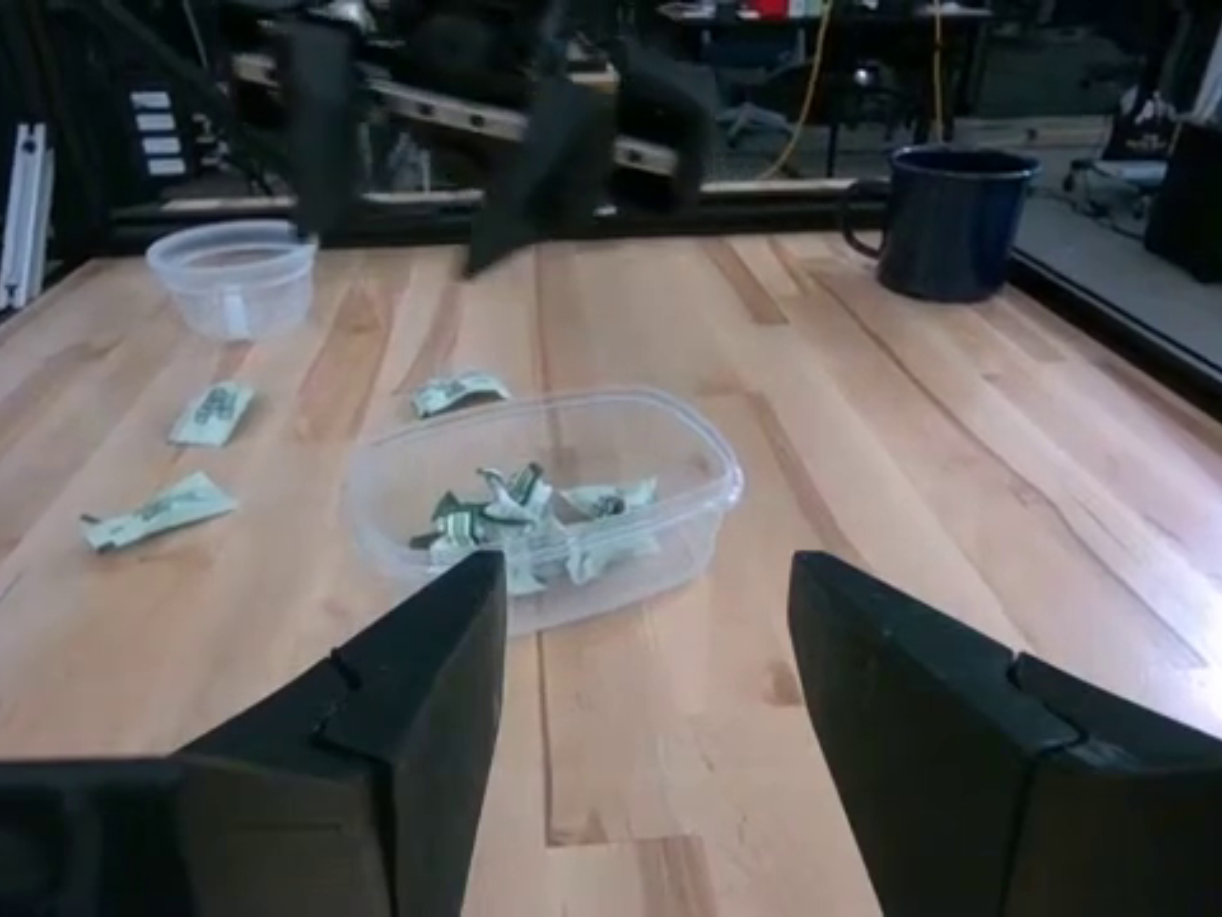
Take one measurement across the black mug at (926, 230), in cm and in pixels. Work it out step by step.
Real size ≈ 11.1 cm
Edges: (911, 293), (948, 145)
Apparent size = √((948 − 911)² + (293 − 145)²) = 153 px
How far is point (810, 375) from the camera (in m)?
0.482
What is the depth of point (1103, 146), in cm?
358.5
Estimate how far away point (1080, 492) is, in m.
0.376
